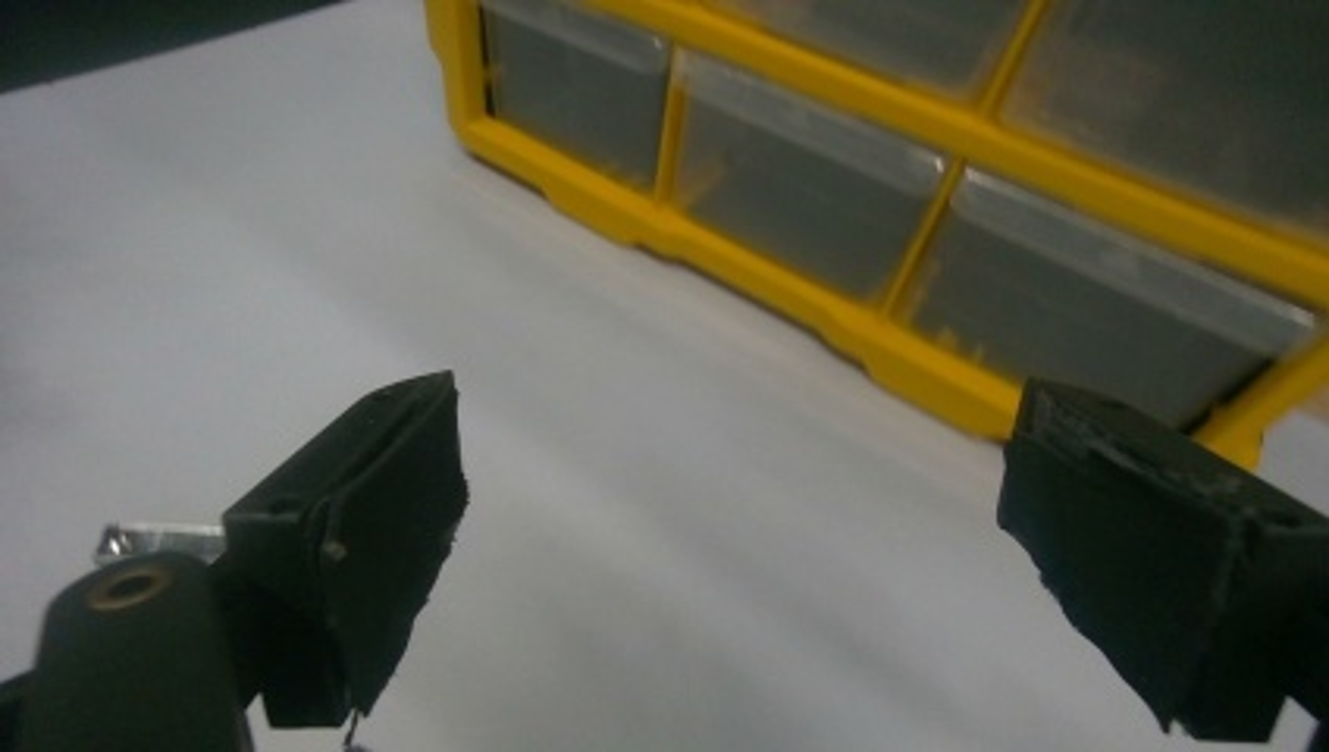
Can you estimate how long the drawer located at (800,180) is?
about 0.108 meters
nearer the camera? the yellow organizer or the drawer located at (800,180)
the yellow organizer
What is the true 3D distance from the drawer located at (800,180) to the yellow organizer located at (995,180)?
about 0.077 meters
